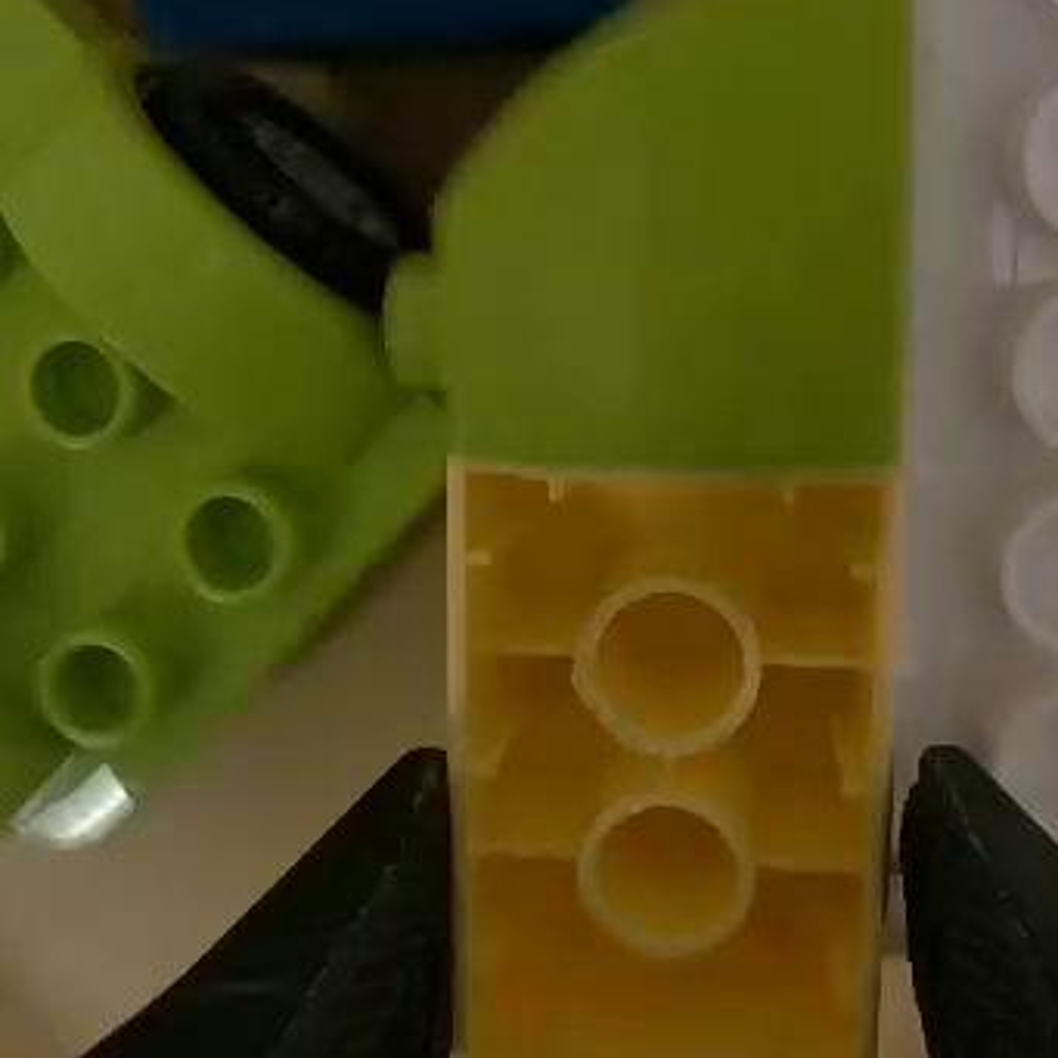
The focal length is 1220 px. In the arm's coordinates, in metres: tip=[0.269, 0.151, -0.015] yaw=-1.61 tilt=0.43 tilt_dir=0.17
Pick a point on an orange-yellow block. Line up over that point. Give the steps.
Orange-yellow block: at (674, 786)
Spot straight below the gripper: (678, 817)
Gap right in the image ≈ 0.001 m
Gap up in the image ≈ 0.010 m
Image right, in the arm's axes = (cos(yaw), sin(yaw)) = (cos(-1.61), sin(-1.61)) = (-0.039, -0.999)
Image up, in the arm's axes = (-sin(yaw), cos(yaw)) = (0.999, -0.039)
Move = gap right · image right + gap up · image up = 0.001 · (-0.039, -0.999) + 0.010 · (0.999, -0.039) = (0.010, -0.001) m
New position = tip + move = (0.269, 0.151) + (0.010, -0.001) = (0.279, 0.150) m
Length of the move = √(0.010² + (-0.001)²) = 0.010 m
Already lined up (within 0.02 m)? 0.010 < 0.02, so yes
